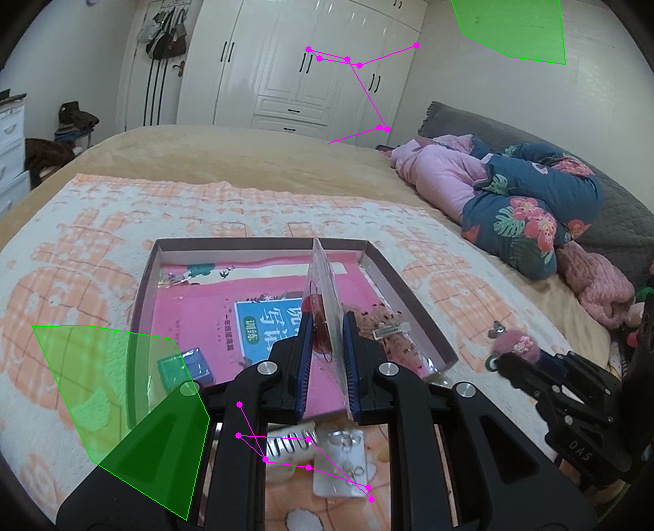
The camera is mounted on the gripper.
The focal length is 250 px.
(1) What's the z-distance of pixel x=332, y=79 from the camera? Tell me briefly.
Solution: Close to 212.1 cm.
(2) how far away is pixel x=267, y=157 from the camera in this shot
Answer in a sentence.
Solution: I'd estimate 82.7 cm.
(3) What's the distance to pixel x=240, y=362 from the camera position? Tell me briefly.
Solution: Roughly 20.8 cm from the viewpoint.
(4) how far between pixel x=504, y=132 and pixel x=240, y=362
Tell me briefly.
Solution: Estimated: 193.1 cm.
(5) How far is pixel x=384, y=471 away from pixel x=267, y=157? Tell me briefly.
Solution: approx 90.2 cm
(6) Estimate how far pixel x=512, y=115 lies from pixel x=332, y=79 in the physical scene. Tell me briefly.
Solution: approx 176.7 cm
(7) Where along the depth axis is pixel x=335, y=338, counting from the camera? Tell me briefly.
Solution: Roughly 10.9 cm from the viewpoint.
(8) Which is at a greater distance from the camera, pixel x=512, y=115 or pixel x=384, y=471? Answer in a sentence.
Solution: Pixel x=512, y=115 is more distant.
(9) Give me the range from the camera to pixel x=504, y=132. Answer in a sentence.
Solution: I'd estimate 124.5 cm.
